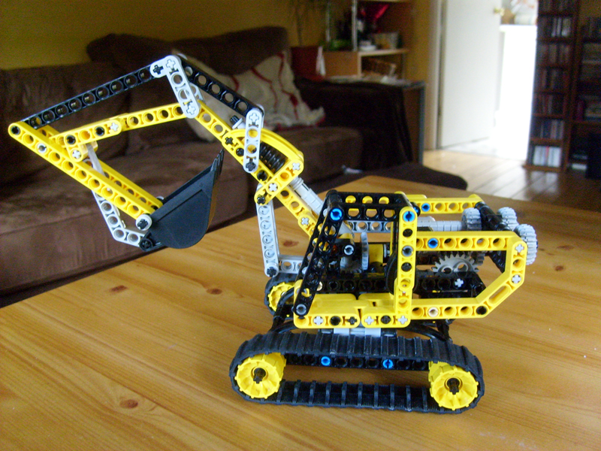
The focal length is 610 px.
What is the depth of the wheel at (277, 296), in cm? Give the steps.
Edge pixels: (294, 282), (271, 312)
True size ≈ 2.6 cm
Apparent size = √((294 − 271)² + (312 − 282)²) = 38 px
Distance from the camera = focal length × true size ÷ apparent size = 610 × 2.6 ÷ 38 = 41.7 cm
